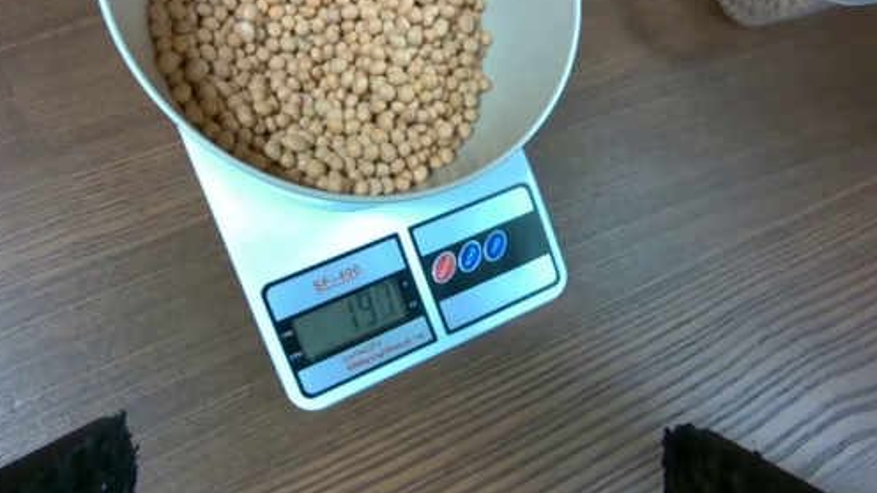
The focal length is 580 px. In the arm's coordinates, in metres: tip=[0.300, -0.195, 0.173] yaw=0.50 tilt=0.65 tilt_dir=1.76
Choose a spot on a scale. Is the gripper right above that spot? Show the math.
Scale: at (492, 276)
Going straight down, the gripper lands at: (326, 381)
Error right in the image ≈ 0.080 m
Error up in the image ≈ 0.050 m
Image right, in the arm's axes = (cos(yaw), sin(yaw)) = (cos(0.50), sin(0.50)) = (0.878, 0.479)
Image up, in the arm's axes = (-sin(yaw), cos(yaw)) = (-0.479, 0.878)
Move = error right × image right + error up × image up = 0.080 × (0.878, 0.479) + 0.050 × (-0.479, 0.878) = (0.046, 0.082) m
Target = tip + move = (0.300, -0.195) + (0.046, 0.082) = (0.346, -0.113) m
Length of the move = √(0.046² + 0.082²) = 0.094 m
Lined up (within 0.02 m)? 0.094 ≥ 0.02, so no
